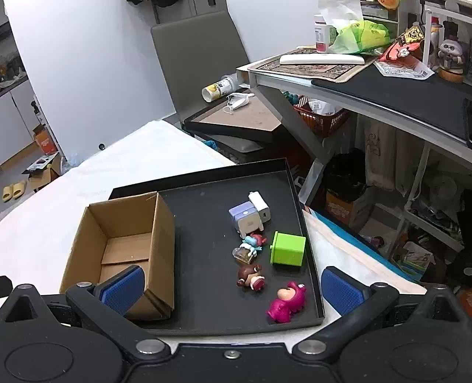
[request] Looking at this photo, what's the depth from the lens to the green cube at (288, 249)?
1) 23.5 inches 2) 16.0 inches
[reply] 2
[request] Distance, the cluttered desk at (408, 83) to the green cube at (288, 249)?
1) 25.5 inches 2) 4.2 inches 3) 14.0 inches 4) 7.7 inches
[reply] 3
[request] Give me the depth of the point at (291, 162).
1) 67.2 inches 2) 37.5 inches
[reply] 2
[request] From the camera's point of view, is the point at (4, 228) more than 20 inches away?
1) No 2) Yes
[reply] 2
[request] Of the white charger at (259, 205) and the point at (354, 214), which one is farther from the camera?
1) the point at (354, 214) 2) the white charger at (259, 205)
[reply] 1
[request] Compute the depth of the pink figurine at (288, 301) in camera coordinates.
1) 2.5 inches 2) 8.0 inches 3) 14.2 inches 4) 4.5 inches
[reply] 3
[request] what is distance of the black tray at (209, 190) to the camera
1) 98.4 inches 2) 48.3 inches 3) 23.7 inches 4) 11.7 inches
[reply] 3
